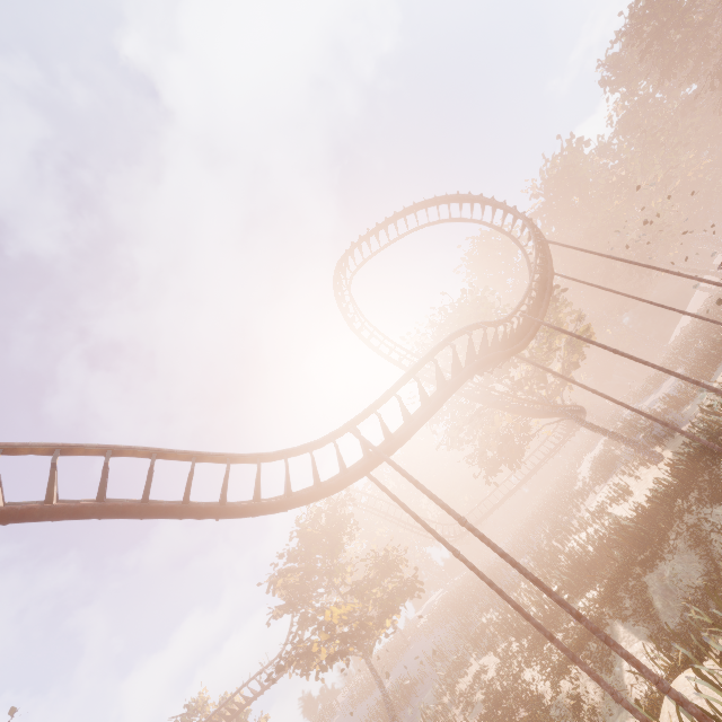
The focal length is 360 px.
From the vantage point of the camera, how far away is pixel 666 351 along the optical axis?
203 ft

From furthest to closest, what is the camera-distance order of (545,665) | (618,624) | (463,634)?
(463,634) > (545,665) > (618,624)

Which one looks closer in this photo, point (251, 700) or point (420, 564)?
point (251, 700)

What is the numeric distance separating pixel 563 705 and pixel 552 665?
150 inches

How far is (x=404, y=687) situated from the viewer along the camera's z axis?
3222 centimetres

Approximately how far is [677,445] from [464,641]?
74.9ft

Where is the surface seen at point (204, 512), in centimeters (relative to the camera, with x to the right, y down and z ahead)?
(-393, 382, 908)

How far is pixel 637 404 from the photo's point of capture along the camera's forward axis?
46.0 meters

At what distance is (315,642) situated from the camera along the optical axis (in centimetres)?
2298

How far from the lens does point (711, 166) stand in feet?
221

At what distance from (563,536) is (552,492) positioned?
81.8 feet

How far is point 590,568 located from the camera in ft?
67.6

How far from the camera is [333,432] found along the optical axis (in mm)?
10562

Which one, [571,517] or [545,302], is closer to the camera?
[545,302]

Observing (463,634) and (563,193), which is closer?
(463,634)

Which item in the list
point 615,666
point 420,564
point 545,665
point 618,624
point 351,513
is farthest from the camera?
point 420,564

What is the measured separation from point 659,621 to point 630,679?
2275 mm

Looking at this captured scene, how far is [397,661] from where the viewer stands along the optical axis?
4675 centimetres

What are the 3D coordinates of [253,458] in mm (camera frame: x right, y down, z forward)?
(-2886, 2614, 9672)

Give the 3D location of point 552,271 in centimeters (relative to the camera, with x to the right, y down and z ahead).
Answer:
(1094, -513, 2066)

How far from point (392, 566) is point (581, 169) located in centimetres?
7278

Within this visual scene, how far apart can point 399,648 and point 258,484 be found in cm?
5031

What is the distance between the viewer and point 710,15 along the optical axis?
45.0 meters
